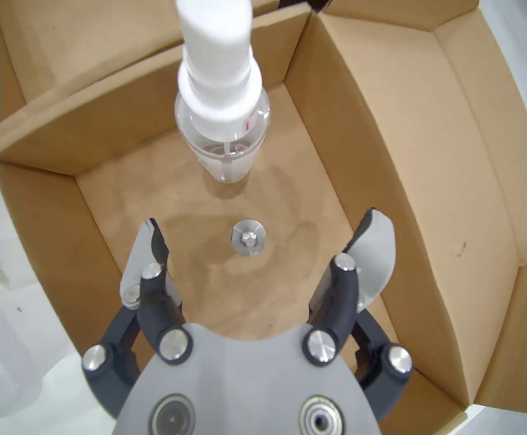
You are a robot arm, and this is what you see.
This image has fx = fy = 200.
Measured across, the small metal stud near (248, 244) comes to 3 centimeters.
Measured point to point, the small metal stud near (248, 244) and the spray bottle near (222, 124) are 13 centimeters apart.
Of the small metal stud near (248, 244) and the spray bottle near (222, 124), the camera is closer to the spray bottle.
